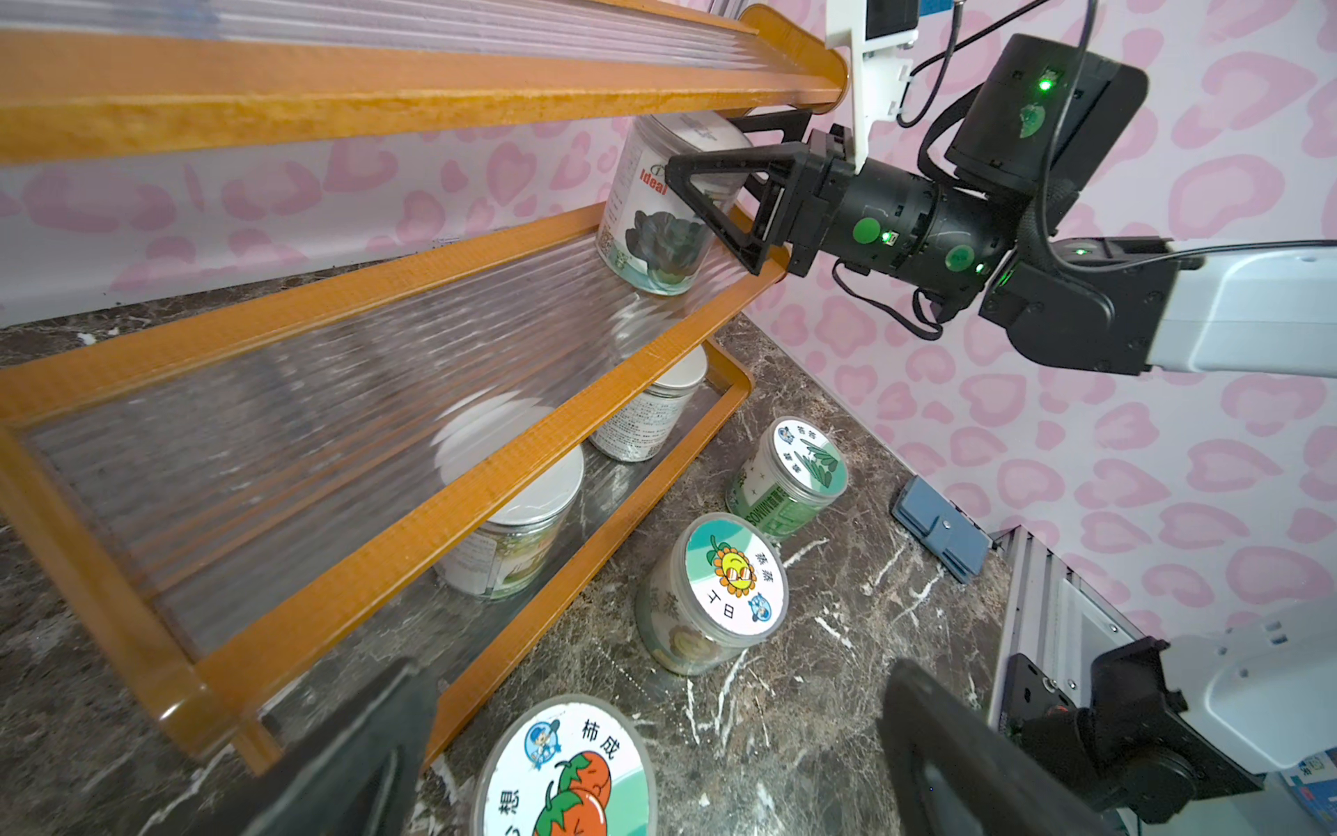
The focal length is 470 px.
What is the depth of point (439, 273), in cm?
27.3
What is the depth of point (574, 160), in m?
0.626
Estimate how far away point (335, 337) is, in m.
0.225
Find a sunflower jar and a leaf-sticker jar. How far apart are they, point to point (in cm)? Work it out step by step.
Sunflower jar: at (712, 599), depth: about 29.9 cm
Leaf-sticker jar: at (791, 480), depth: about 39.8 cm
Difference in the image plane: about 9.9 cm
Depth difference = 39.8 - 29.9 = 9.9 cm
Distance = sqrt(difference in the image plane^2 + depth difference^2) = sqrt(9.9^2 + 9.9^2) = 14.0 cm
